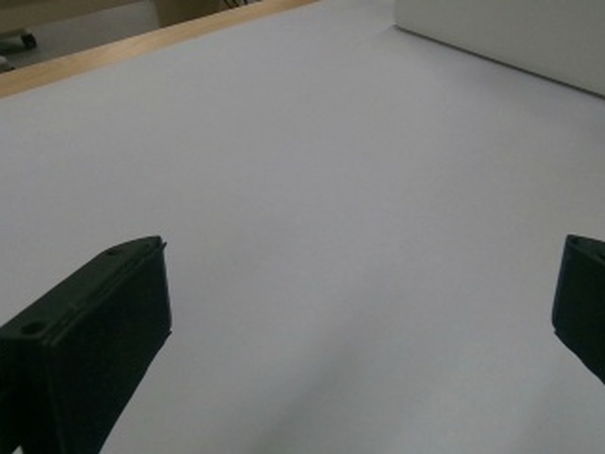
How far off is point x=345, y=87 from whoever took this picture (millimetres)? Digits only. 342
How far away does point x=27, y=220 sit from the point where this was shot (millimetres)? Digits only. 231
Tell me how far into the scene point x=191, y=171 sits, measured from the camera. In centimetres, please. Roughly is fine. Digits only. 26
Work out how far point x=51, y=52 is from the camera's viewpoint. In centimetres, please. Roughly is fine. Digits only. 177
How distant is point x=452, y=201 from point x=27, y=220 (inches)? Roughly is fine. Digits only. 10
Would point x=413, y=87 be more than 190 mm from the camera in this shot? Yes.
